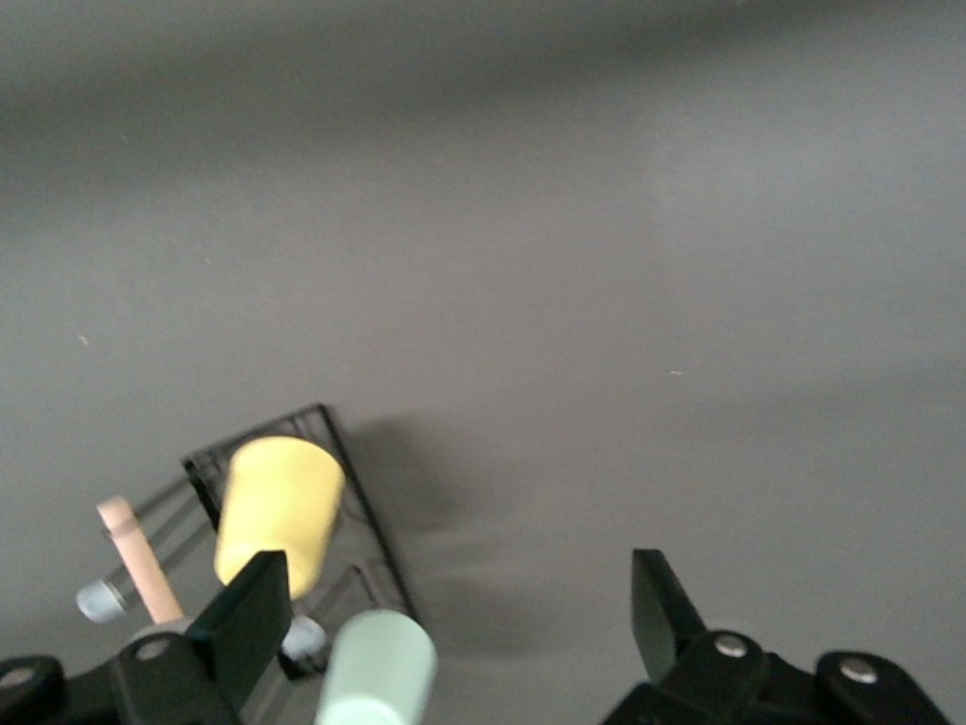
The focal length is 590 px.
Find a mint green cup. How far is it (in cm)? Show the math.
Location: (381, 671)
Endpoints: (329, 661), (432, 685)
Apparent size = √((432 - 329)² + (685 - 661)²) = 106 px
Physical size ≈ 7.5 cm
Distance from the camera = focal length · physical size / apparent size = 590 · 7.5 / 106 = 41.7 cm
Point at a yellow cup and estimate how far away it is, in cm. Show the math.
Location: (283, 508)
Endpoints: (223, 504), (334, 526)
Apparent size = √((334 - 223)² + (526 - 504)²) = 113 px
Physical size ≈ 7.2 cm
Distance from the camera = focal length · physical size / apparent size = 590 · 7.2 / 113 = 37.6 cm
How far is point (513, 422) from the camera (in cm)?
48.0
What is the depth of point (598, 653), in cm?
51.7
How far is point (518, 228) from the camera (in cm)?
45.2
